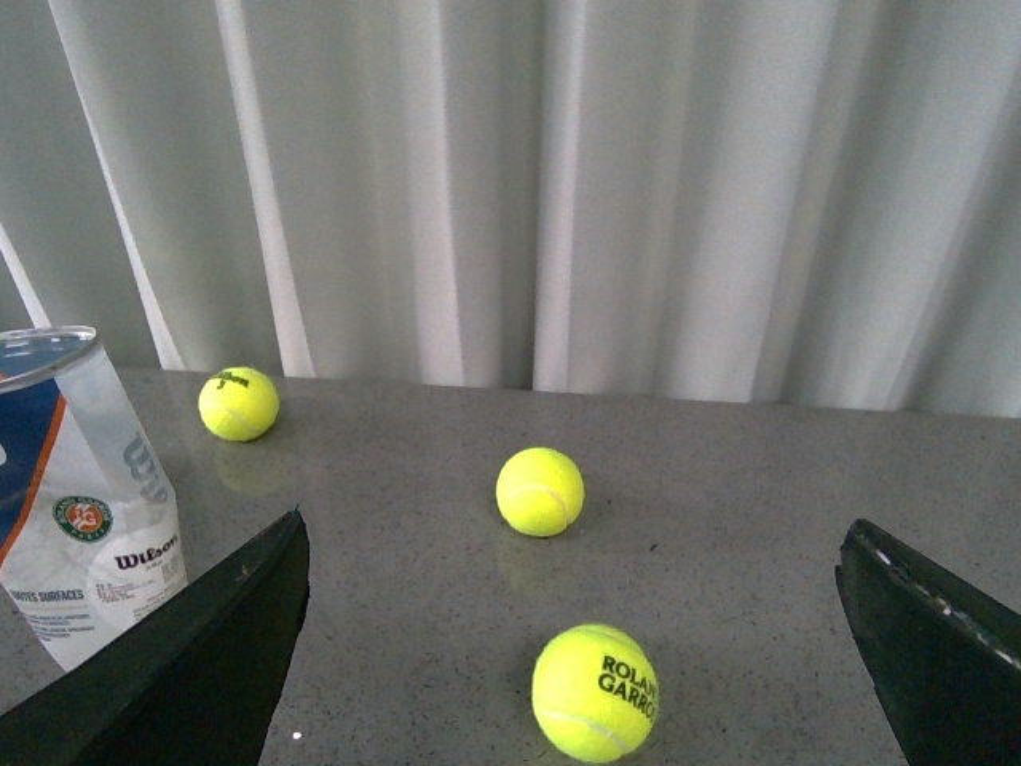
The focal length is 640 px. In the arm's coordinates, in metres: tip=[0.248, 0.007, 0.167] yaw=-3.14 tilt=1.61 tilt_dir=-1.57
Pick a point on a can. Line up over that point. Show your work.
Can: pixel (90, 538)
Where the gripper would land: below the picture
Gap right in the picture ≈ -0.212 m
Gap up in the picture ≈ 0.152 m
Picture right, in the arm's axes = (cos(yaw), sin(yaw)) = (cos(-3.14), sin(-3.14)) = (-1.000, -0.002)
Picture up, in the arm's axes = (-sin(yaw), cos(yaw)) = (0.002, -1.000)
Move = gap right × picture right + gap up × picture up = -0.212 × (-1.000, -0.002) + 0.152 × (0.002, -1.000) = (0.212, -0.152) m
Target = tip + move = (0.248, 0.007) + (0.212, -0.152) = (0.460, -0.145) m
Length of the move = √(0.212² + (-0.152)²) = 0.261 m
Lined up before moving (within 0.02 m)? 0.261 ≥ 0.02, so no
